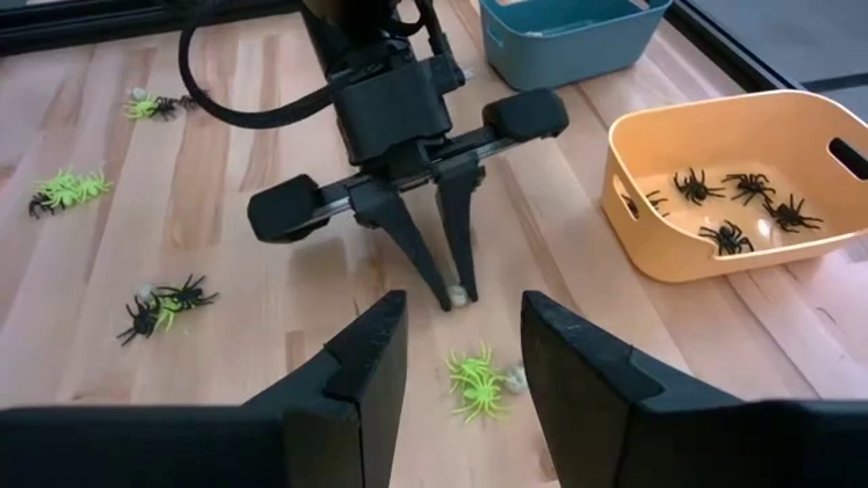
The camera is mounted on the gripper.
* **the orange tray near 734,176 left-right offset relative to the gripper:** 8 in to the right.
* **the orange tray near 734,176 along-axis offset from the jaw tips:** 8 in.
